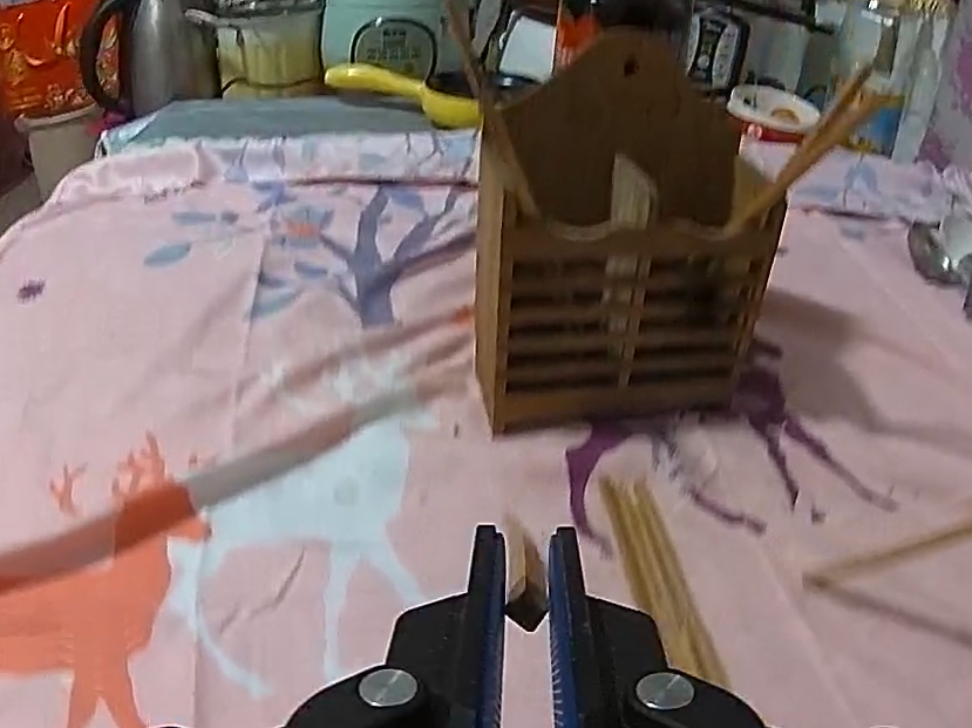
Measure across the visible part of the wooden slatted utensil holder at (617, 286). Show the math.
Actual size: about 20.3 cm
Edge pixels: (630, 34), (630, 414)
Apparent size = 414 - 34 = 380 px
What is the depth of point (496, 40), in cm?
100.1
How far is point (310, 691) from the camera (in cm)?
24.8
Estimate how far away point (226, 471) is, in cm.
32.8
